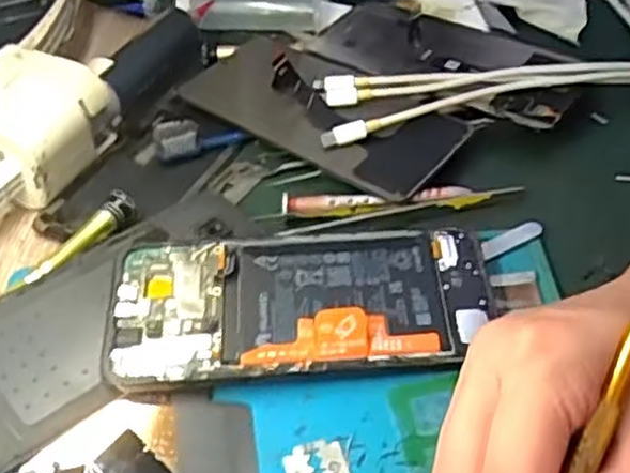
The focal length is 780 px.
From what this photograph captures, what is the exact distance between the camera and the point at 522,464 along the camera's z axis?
0.729ft

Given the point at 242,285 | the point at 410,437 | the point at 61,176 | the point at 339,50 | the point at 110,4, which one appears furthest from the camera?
the point at 110,4

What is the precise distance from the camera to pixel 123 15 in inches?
20.95

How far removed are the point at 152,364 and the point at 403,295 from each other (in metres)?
0.108

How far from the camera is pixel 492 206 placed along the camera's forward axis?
14.99 inches

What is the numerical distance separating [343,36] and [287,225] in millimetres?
160

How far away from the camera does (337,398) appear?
1.026ft

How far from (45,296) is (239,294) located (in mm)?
83

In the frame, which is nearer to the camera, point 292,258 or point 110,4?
point 292,258

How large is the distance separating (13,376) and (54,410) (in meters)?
0.023

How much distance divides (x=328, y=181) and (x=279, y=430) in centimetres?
14.3

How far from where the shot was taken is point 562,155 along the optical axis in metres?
0.400

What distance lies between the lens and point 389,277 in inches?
13.41

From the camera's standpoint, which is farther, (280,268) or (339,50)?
(339,50)

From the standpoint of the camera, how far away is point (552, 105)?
16.27 inches

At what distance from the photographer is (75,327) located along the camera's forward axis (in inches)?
13.12

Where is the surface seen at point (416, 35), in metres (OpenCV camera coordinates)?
(0.059, -0.116, 0.457)

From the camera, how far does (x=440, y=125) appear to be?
0.416 m

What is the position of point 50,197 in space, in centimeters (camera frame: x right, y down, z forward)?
(-13.2, -1.9, 40.3)

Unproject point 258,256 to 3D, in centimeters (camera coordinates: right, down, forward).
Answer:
(-2.5, 0.9, 35.1)

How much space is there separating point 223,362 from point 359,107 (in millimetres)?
173

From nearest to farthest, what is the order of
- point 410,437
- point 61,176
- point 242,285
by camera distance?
1. point 410,437
2. point 242,285
3. point 61,176
